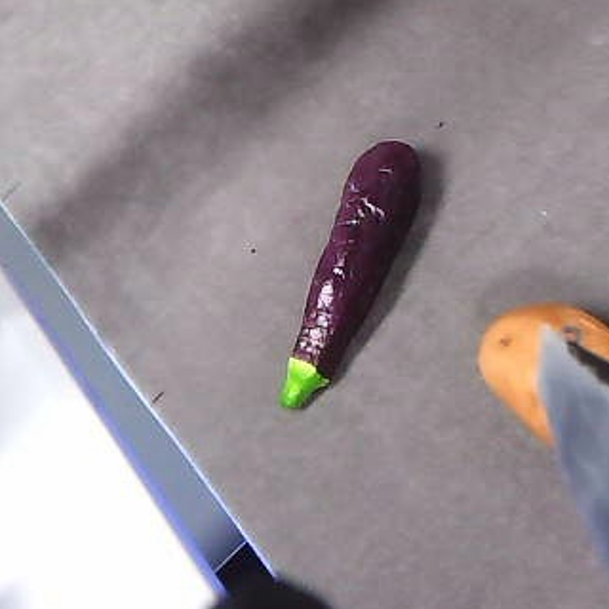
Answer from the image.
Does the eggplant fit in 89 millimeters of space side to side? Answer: yes
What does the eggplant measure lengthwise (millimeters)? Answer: ~162 millimeters
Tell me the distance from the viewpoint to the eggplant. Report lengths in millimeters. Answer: ~489 millimeters
